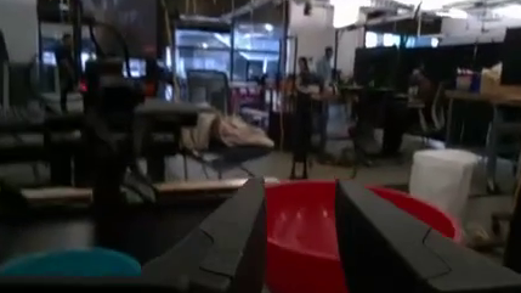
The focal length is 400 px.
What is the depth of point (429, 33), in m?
4.872
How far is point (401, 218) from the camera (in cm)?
8.0
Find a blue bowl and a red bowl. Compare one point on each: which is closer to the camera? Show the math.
Blue bowl: at (96, 263), depth ≈ 41.9 cm
Red bowl: at (304, 271), depth ≈ 35.9 cm
Depths: 35.9 < 41.9
Closer to the camera: red bowl
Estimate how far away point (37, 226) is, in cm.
62.2
